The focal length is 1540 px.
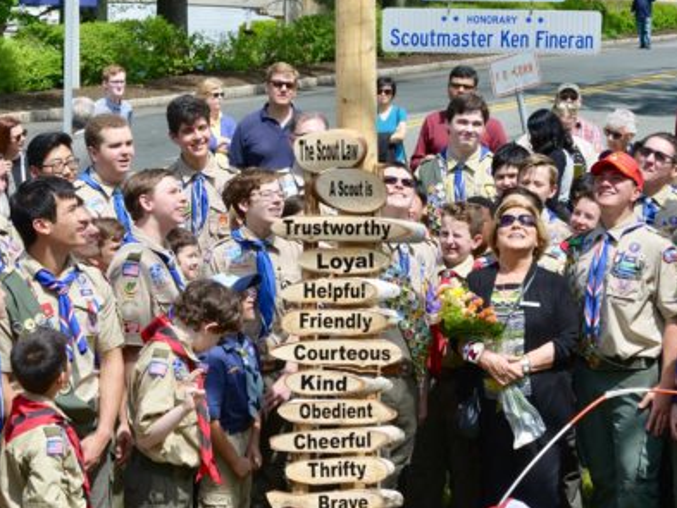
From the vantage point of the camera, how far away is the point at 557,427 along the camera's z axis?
7907 millimetres

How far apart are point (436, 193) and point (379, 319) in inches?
154

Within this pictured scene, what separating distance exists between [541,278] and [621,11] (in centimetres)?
4060

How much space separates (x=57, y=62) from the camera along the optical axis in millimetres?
28589

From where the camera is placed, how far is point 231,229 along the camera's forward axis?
841 cm

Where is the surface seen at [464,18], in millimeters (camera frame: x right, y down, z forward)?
(832, -1560, 10141)

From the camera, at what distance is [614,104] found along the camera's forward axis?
28.7 m

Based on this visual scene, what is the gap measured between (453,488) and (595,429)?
855 mm

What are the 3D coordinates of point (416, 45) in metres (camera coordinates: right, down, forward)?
(0.51, -1.36, 10.04)

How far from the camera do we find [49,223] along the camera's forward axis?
6.51 m

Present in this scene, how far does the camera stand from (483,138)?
12155 millimetres

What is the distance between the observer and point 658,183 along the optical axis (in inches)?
359

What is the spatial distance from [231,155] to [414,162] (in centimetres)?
140

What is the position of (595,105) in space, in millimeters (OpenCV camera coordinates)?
(4768, -2752, 28463)

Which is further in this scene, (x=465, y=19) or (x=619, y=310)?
(x=465, y=19)

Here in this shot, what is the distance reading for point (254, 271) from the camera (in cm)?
783

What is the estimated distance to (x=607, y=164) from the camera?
310 inches

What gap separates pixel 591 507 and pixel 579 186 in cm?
206

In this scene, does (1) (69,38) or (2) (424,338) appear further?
(1) (69,38)

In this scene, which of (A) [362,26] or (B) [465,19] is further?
(B) [465,19]

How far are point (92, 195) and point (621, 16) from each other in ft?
122

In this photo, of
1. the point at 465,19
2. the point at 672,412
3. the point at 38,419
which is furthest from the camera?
the point at 465,19

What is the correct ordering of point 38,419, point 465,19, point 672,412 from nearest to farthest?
point 38,419 < point 672,412 < point 465,19
